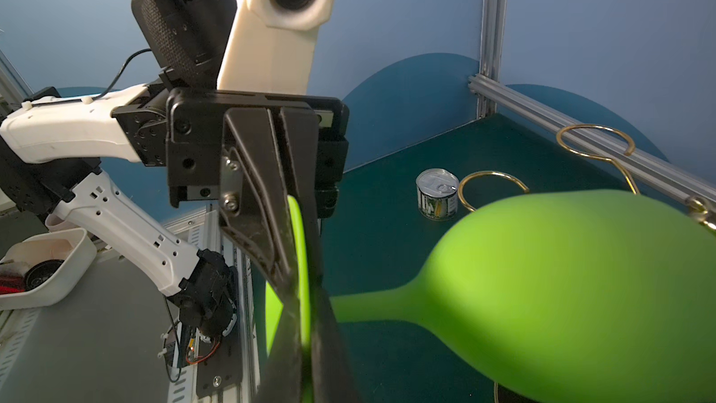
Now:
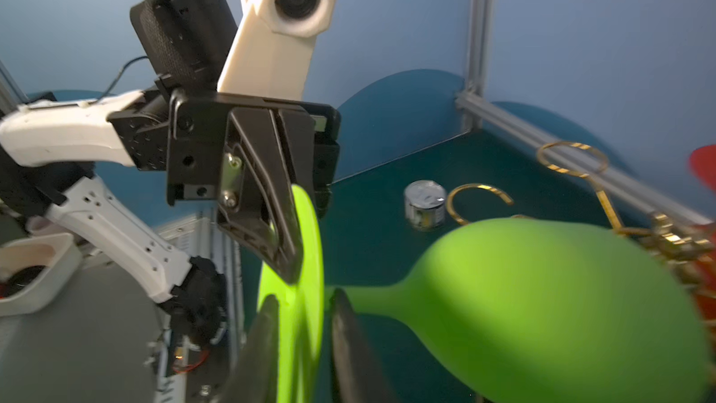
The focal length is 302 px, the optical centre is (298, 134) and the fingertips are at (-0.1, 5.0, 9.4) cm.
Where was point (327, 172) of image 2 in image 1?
[335, 169]
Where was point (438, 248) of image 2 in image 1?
[448, 243]
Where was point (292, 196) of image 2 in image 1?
[288, 208]
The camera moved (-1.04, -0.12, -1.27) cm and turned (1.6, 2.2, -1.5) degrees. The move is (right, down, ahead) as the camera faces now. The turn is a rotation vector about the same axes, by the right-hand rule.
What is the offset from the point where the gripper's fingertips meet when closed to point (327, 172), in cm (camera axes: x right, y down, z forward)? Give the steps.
In image 1: (335, 169)
Lens distortion: small
Without the rotation = (335, 169) rotated by (-1.6, -2.2, 1.5) degrees = (322, 178)
Parallax in y = 178 - 172 = 6 px, too small to triangulate
Depth: about 18.1 cm
Right of the camera: about 1.7 cm
Down from the camera: about 2.1 cm
Offset = (right, down, depth) - fingertips = (1.7, 2.1, 18.1) - (-0.1, 5.0, 9.4) = (1.8, -2.9, 8.7) cm
Between the fingers? no
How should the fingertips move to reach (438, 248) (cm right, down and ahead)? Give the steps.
In image 1: (448, 243)
Lens distortion: small
Without the rotation = (448, 243) rotated by (-1.6, -2.2, 1.5) degrees = (432, 254)
Parallax in x = 432 - 438 = -6 px, too small to triangulate
Depth: about 12.6 cm
Right of the camera: about 5.8 cm
Down from the camera: about 4.5 cm
Offset = (right, down, depth) - fingertips = (5.8, 4.5, 12.6) - (-0.1, 5.0, 9.4) = (5.9, -0.5, 3.2) cm
Between the fingers? no
